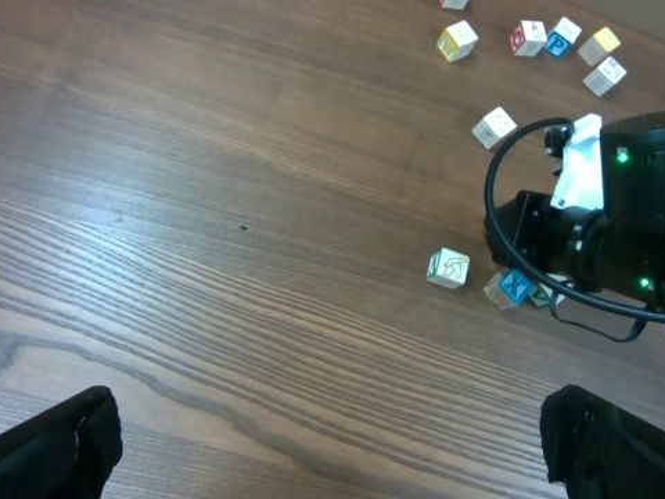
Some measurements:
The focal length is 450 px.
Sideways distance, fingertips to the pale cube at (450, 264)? right: 4.3 in
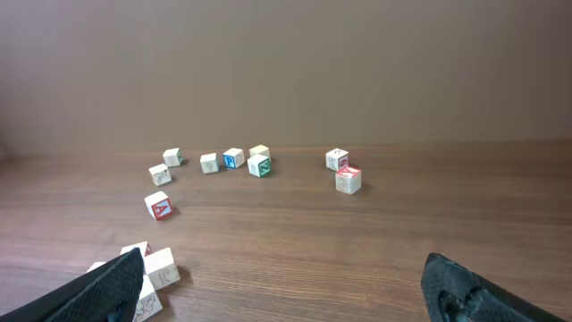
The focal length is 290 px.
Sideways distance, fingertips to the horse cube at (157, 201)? left: 7.8 in
